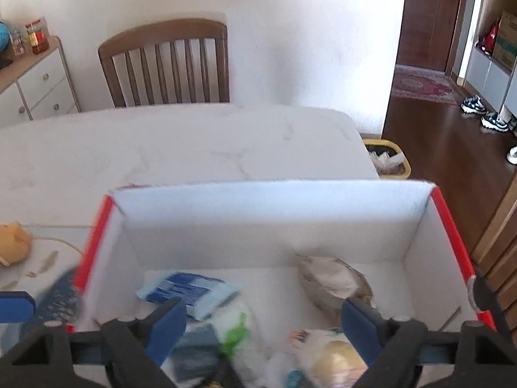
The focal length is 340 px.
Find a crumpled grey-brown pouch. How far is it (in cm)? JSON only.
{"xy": [333, 282], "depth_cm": 26.4}
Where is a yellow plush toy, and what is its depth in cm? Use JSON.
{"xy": [6, 243], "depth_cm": 30.6}
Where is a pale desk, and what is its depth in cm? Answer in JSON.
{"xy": [183, 143], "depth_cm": 48.2}
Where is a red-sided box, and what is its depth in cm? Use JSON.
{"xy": [450, 233], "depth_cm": 22.4}
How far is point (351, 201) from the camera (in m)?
0.267
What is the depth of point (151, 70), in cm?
105.9
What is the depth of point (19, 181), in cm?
44.7
